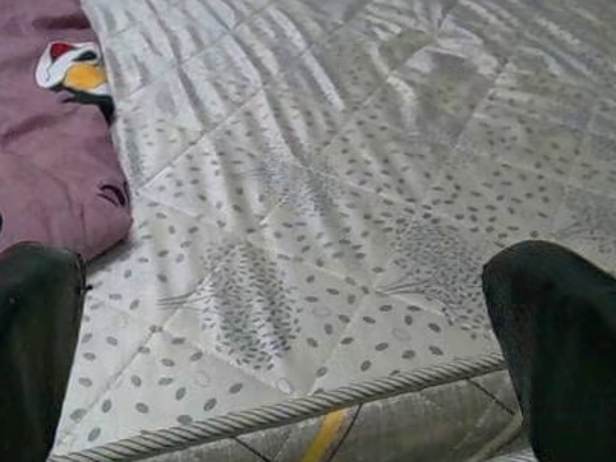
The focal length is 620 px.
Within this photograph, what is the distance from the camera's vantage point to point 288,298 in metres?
0.410

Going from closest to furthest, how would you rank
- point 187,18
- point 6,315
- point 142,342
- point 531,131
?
point 6,315 < point 142,342 < point 531,131 < point 187,18

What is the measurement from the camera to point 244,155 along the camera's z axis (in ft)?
1.717

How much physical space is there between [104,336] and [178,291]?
0.057 meters

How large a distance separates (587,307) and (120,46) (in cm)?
64.4

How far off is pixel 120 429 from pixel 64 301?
263 millimetres

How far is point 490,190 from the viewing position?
1.730 feet

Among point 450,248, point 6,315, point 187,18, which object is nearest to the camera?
point 6,315

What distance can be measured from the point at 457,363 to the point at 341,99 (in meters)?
0.313

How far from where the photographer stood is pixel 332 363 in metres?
0.377

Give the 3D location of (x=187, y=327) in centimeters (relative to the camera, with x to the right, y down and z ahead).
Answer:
(-7.4, 6.0, 37.8)

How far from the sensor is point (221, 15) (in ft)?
2.376

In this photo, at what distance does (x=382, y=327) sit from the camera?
403mm

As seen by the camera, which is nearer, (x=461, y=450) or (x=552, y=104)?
(x=461, y=450)

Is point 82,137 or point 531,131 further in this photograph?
point 531,131

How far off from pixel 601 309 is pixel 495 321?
3.1 centimetres

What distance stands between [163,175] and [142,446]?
23.5cm

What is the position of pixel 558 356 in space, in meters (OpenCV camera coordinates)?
(0.033, 0.017, 0.086)

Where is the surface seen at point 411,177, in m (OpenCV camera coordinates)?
(0.085, -0.045, 0.529)

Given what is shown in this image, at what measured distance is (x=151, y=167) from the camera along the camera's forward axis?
0.495 m

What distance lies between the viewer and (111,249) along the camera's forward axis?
16.51 inches

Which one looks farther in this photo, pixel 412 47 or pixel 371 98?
pixel 412 47

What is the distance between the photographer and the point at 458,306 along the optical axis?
1.395ft
